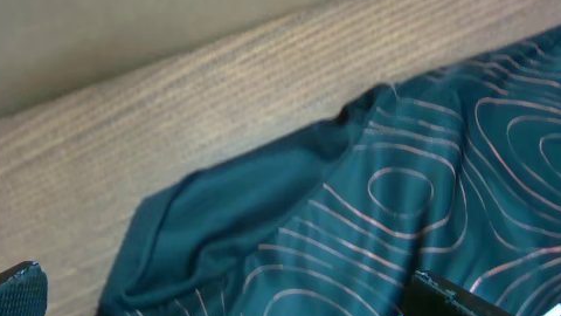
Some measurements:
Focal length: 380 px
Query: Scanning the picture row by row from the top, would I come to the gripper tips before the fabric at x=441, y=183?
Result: No.
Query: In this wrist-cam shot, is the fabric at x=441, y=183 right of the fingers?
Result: Yes.
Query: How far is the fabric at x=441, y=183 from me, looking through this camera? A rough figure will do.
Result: 8 in.
